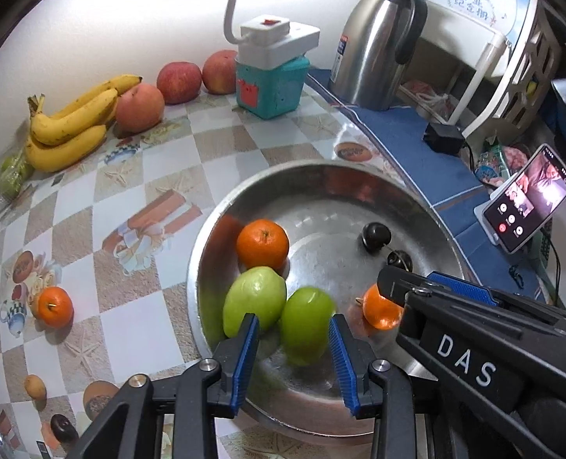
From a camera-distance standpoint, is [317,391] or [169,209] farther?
[169,209]

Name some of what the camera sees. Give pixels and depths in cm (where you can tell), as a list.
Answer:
- small yellow fruit [35, 387]
- dark plum [63, 427]
- orange [263, 243]: 16.9 cm
- stand [486, 226]: 25.9 cm
- steel basin [365, 185]: 22.7 cm
- steel kettle [373, 48]

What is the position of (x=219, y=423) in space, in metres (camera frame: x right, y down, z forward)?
(-0.047, 0.136, 0.124)

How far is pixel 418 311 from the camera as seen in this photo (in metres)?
0.060

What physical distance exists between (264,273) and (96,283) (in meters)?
0.159

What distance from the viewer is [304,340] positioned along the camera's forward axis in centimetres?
13.2

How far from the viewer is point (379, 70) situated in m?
0.315

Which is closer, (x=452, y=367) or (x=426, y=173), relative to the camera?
(x=452, y=367)

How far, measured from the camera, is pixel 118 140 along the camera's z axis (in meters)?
0.269

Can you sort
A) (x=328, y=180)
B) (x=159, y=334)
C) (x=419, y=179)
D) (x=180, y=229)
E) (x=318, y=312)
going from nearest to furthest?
(x=318, y=312) → (x=159, y=334) → (x=180, y=229) → (x=328, y=180) → (x=419, y=179)

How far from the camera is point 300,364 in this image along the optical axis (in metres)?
0.151

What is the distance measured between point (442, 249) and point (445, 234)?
0.049ft

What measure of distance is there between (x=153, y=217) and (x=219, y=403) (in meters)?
0.194

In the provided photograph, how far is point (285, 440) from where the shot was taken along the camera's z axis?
122mm

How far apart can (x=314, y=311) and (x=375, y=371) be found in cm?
6.9

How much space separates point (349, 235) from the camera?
22.0 centimetres

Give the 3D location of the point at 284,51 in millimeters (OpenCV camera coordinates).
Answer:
(-1, -205, 219)

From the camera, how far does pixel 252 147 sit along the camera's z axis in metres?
0.268
